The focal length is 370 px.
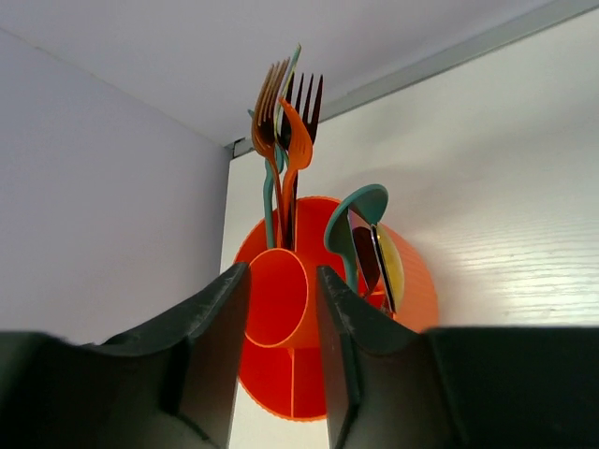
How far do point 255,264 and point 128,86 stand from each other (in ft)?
0.999

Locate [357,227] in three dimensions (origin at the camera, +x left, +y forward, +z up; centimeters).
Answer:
(-3.0, 18.1, 0.1)

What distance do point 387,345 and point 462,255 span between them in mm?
233

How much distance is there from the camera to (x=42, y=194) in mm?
354

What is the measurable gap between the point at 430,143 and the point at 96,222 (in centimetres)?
34.6

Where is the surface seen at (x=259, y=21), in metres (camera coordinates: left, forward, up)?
(0.032, 0.322, 0.185)

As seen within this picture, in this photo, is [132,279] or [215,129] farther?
[215,129]

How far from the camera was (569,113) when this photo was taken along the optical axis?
10.00 inches

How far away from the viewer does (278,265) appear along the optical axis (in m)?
0.250

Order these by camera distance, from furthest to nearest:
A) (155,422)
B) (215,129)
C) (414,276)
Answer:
1. (215,129)
2. (414,276)
3. (155,422)

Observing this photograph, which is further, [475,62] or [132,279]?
[132,279]

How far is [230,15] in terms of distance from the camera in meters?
0.316

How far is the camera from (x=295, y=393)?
9.08 inches

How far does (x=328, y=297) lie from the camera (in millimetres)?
104

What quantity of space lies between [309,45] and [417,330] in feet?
0.907

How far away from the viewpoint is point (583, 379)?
31mm

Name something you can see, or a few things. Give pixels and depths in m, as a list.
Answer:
- cup (411, 281): 0.228 m
- teal spoon (359, 211): 0.186 m

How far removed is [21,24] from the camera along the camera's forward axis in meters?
0.337
